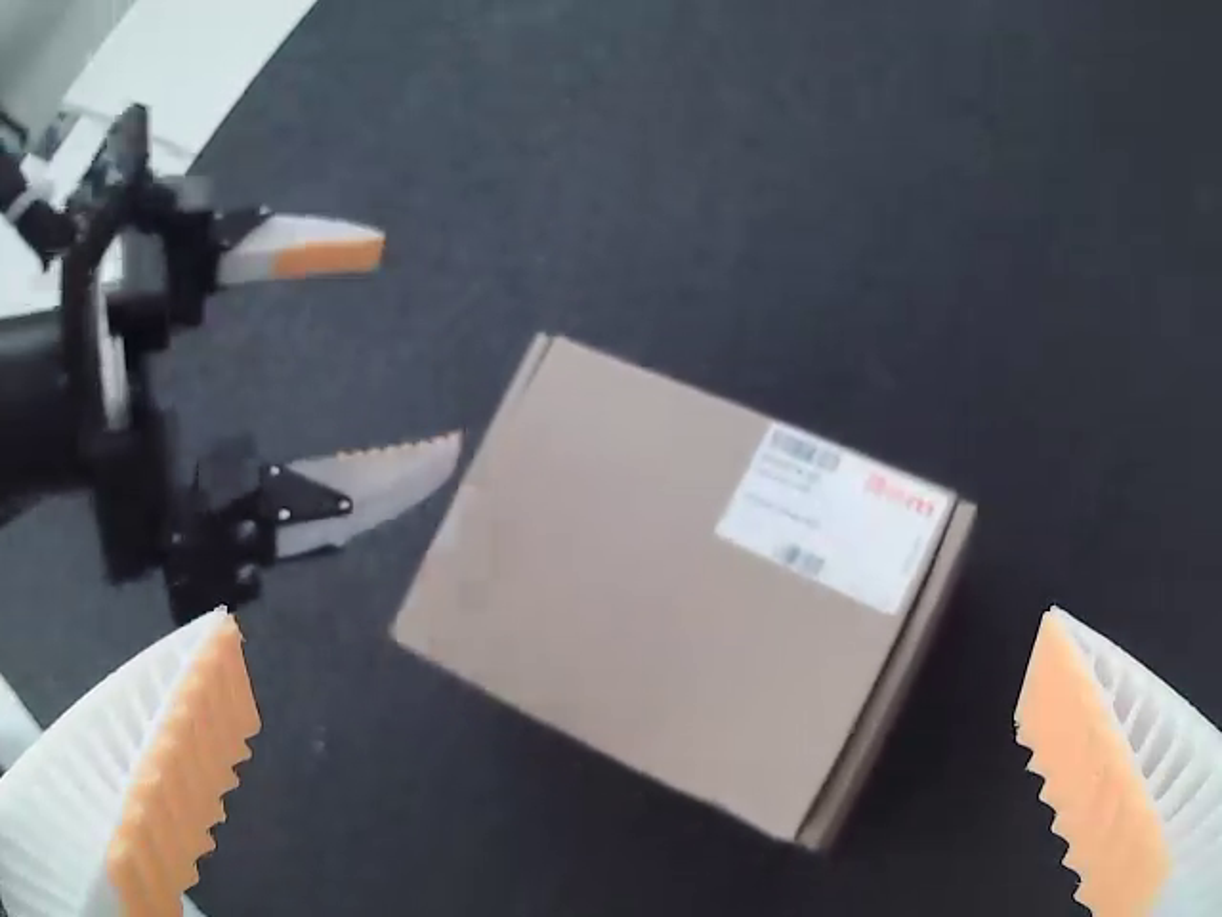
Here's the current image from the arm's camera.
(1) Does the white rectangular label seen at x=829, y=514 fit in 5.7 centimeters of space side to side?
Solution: yes
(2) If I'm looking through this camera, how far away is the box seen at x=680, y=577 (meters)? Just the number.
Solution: 0.355
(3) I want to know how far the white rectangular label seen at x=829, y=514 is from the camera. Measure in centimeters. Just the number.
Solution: 34.6
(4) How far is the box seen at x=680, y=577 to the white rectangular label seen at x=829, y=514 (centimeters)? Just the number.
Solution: 5.4
